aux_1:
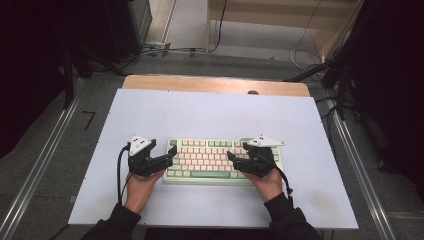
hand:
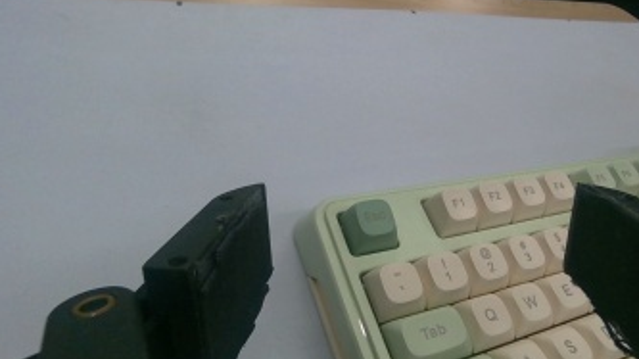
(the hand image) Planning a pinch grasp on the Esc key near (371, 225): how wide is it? 0.019 m.
